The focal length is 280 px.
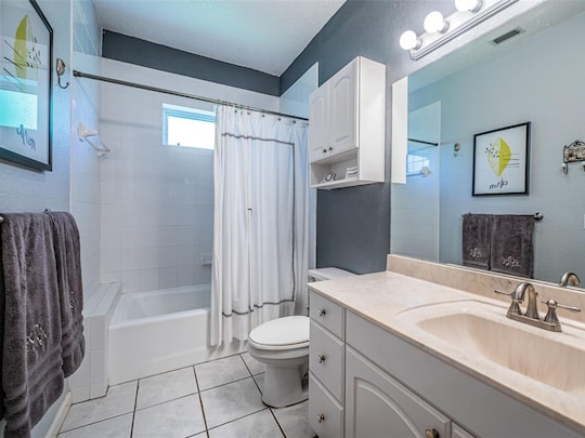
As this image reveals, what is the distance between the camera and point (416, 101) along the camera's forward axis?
1439 millimetres

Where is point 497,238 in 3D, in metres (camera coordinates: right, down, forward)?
(0.85, 0.08, 1.07)

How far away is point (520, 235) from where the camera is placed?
99cm

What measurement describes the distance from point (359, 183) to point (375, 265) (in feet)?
1.80

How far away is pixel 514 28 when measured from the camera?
1.00m

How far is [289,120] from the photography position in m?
2.38

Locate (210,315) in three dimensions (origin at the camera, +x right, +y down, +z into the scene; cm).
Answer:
(-61, 74, 216)

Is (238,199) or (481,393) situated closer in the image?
(481,393)

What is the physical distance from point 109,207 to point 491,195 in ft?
9.23

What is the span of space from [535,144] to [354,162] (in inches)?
40.9

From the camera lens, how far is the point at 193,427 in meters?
1.48

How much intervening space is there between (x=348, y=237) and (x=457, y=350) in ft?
4.48

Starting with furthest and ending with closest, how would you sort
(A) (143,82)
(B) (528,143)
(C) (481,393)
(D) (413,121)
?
(A) (143,82)
(D) (413,121)
(B) (528,143)
(C) (481,393)

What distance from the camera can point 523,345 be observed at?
779 mm

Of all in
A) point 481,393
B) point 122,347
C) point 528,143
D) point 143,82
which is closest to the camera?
point 481,393

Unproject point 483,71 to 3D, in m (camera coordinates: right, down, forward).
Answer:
(0.82, -0.63, 1.12)

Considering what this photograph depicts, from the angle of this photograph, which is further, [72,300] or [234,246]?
[234,246]

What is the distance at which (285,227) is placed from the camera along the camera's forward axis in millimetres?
2360

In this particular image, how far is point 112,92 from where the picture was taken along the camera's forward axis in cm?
253

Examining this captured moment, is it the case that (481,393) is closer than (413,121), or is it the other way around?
(481,393)

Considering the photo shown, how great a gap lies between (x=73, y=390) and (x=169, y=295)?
970 mm

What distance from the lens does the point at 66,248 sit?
1.22m

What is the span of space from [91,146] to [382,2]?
7.31ft
